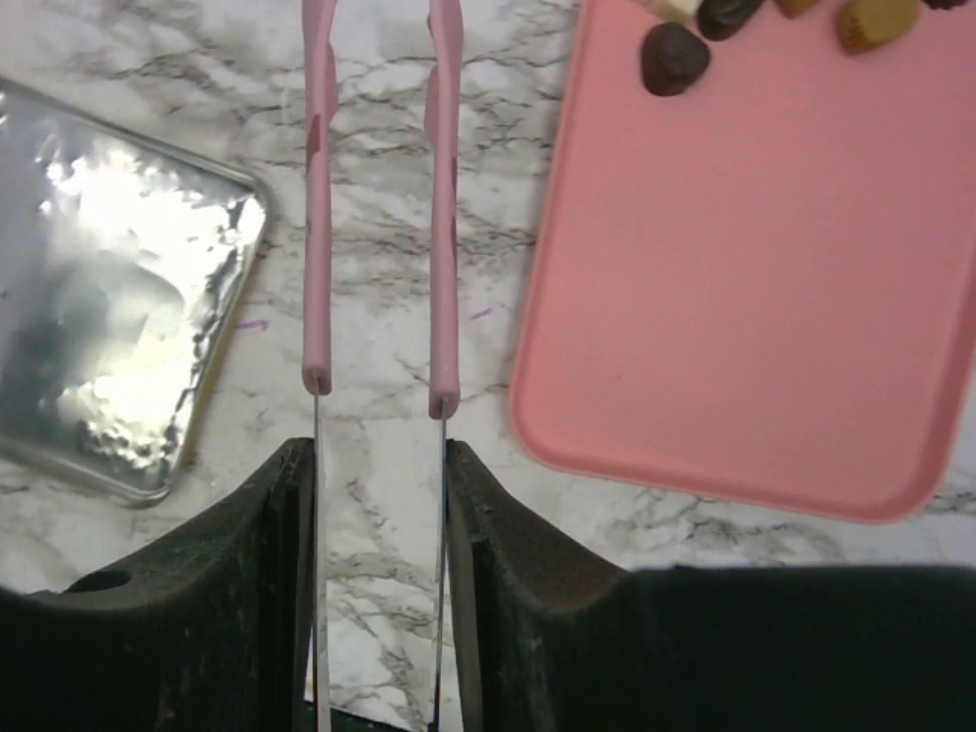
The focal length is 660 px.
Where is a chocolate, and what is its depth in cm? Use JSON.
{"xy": [673, 54], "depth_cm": 30.7}
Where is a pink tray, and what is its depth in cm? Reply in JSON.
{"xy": [775, 224], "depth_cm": 32.7}
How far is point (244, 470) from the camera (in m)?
0.353
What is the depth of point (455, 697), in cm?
36.0
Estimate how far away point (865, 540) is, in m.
0.344
